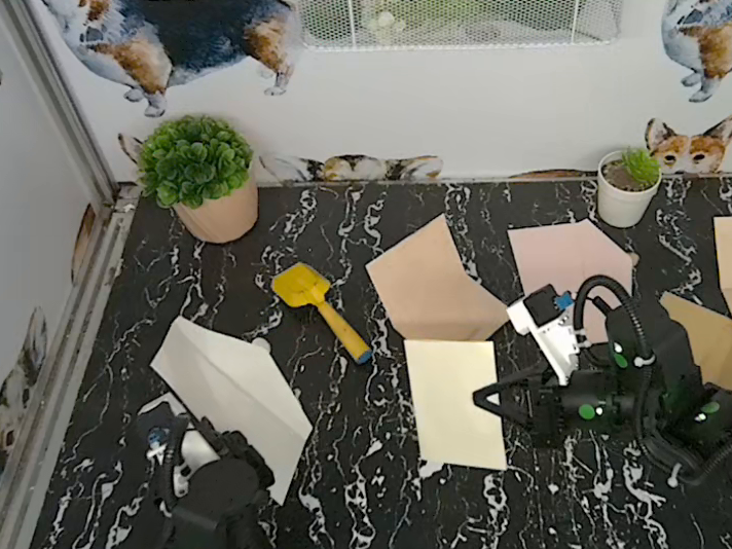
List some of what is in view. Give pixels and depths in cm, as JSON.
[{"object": "small plant in white pot", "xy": [628, 178], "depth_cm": 113.1}, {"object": "green plant in terracotta pot", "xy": [197, 168], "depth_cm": 103.6}, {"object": "yellow toy shovel", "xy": [301, 285], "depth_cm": 108.9}]
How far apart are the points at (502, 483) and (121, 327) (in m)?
0.568
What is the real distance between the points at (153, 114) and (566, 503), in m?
0.816
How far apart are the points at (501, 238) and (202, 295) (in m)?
0.448
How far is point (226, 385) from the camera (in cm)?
90.9
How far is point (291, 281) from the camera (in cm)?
110.8
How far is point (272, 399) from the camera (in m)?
0.956
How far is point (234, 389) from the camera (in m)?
0.913
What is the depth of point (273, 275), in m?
1.121
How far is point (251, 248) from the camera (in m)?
1.165
